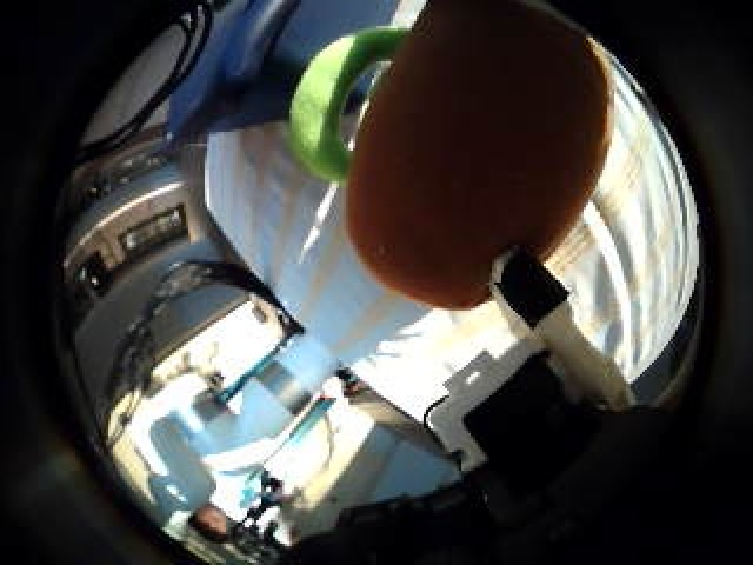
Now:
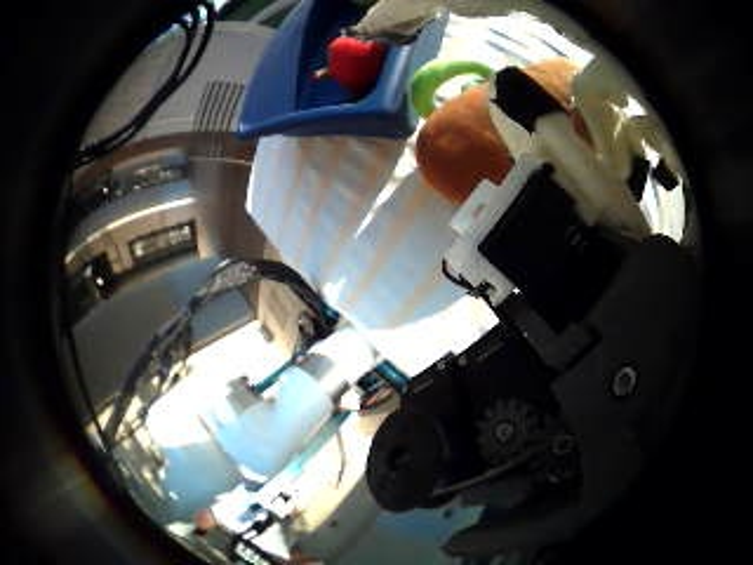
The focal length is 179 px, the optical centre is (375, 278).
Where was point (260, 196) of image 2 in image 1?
[214, 195]
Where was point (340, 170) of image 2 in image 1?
[273, 166]
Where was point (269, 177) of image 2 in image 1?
[218, 176]
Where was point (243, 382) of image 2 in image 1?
[210, 391]
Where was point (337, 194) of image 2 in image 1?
[274, 195]
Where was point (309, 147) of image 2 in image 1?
[247, 139]
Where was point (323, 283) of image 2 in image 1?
[278, 292]
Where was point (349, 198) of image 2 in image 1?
[285, 200]
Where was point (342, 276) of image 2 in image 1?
[292, 288]
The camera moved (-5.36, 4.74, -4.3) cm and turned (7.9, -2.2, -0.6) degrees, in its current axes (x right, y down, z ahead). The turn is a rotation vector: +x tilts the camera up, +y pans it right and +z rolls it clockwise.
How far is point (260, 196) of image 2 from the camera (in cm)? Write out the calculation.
Match in image 1: (214, 195)
Lens distortion: too large to triangulate
Depth by eye ≈ 33.1 cm
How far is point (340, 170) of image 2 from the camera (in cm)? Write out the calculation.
Match in image 1: (273, 166)
Lens distortion: too large to triangulate
Depth by eye ≈ 21.7 cm
